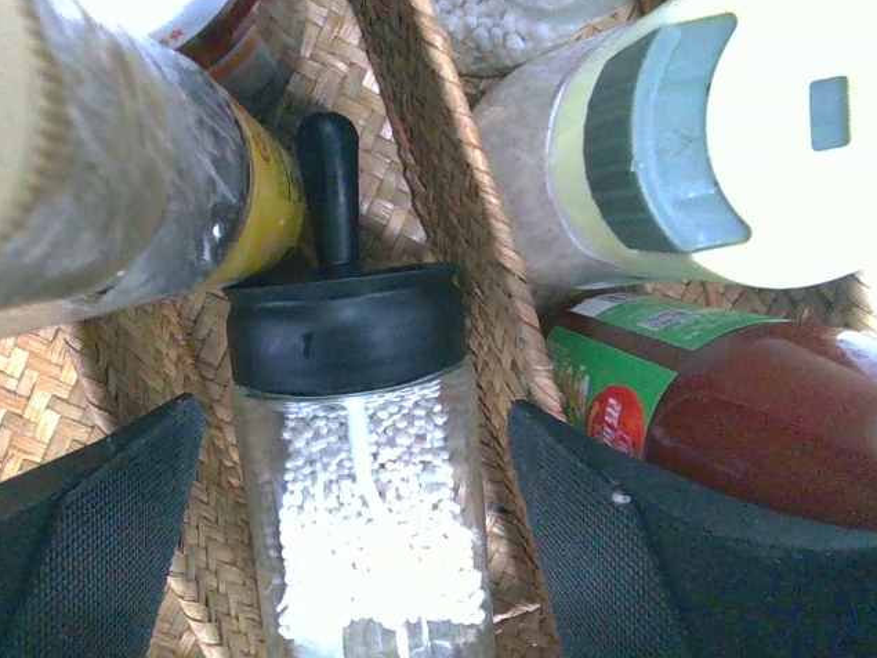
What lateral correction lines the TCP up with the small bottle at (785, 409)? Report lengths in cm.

Maybe 7.0 centimetres right.

